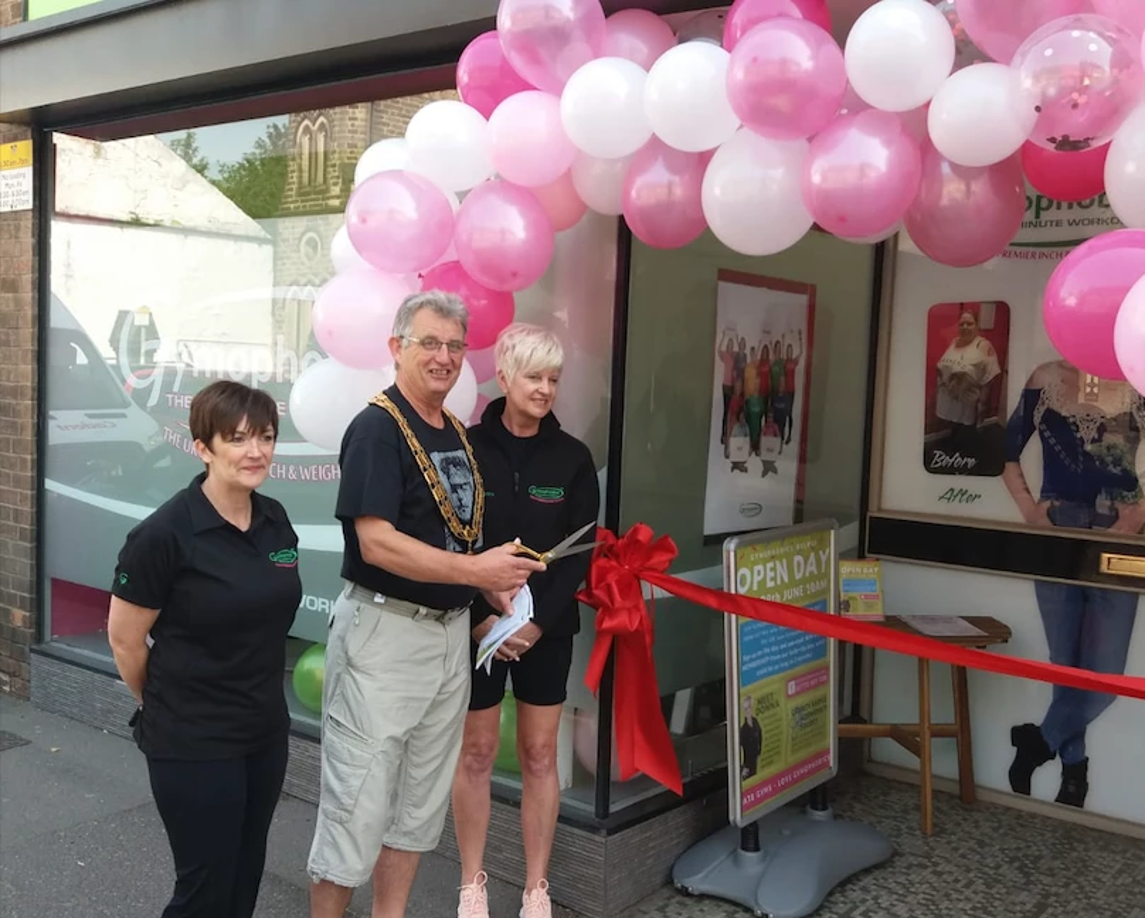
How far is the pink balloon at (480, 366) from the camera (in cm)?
352.0
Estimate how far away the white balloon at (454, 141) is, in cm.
314.5
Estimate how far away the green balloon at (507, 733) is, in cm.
393.0
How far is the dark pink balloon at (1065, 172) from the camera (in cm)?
241.6
